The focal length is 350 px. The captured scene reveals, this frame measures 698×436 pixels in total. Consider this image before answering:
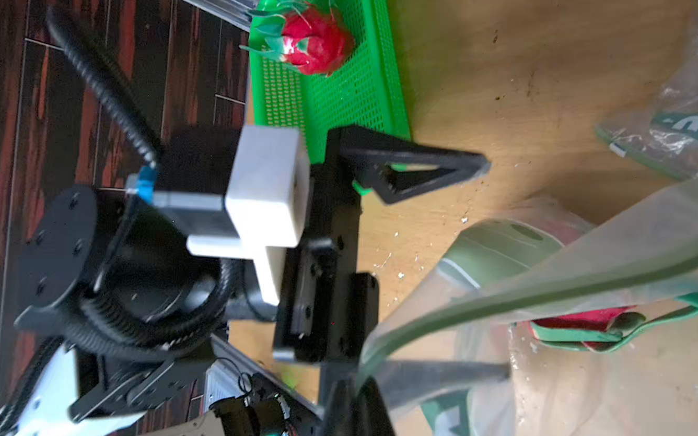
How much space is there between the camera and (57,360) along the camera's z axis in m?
0.241

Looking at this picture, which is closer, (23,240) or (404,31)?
(404,31)

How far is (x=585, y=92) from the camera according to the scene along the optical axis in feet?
1.119

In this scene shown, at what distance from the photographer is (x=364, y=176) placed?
0.211 m

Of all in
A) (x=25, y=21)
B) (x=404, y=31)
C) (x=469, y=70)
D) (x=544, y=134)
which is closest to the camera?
(x=544, y=134)

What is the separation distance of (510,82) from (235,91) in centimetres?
68.1

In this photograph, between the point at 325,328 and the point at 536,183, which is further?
the point at 536,183

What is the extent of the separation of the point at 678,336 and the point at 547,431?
0.146 meters

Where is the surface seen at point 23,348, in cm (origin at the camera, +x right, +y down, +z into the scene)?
(-58.1, 21.6, 63.3)

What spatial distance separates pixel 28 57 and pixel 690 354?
956 mm

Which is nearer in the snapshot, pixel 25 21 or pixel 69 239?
pixel 69 239

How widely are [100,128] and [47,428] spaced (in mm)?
602

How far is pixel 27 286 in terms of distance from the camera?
0.177 meters

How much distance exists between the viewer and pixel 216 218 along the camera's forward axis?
0.454 ft

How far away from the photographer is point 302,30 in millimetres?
507

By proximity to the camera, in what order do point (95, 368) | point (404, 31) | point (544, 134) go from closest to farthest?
1. point (95, 368)
2. point (544, 134)
3. point (404, 31)

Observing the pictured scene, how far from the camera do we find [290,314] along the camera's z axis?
170 mm

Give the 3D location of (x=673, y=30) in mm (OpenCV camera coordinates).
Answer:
(281, -152, 297)

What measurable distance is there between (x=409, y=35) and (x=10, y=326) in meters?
0.807

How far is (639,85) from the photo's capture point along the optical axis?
1.026ft

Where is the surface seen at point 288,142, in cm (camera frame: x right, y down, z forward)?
(-2.4, -2.8, 13.5)

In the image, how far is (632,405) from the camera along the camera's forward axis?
1.038 ft

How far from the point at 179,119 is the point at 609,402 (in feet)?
2.778
